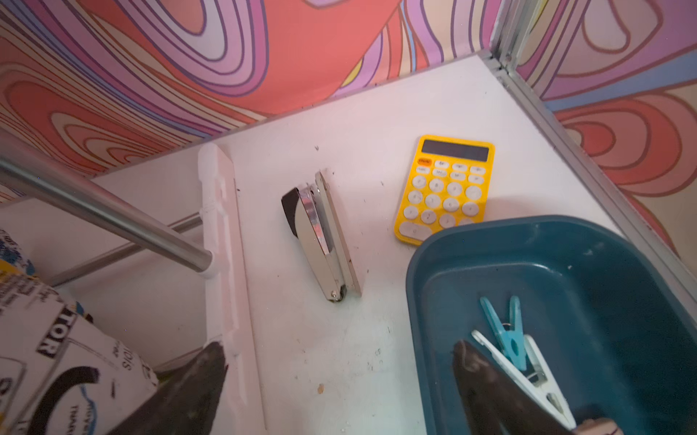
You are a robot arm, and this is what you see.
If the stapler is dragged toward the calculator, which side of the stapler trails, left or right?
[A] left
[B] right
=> [A] left
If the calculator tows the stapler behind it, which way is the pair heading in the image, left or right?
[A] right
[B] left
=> [A] right
